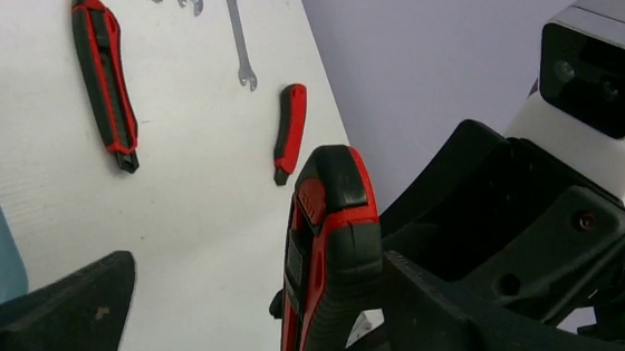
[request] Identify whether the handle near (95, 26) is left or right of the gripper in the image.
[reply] left
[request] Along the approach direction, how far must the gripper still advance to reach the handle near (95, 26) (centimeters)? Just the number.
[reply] 26.9
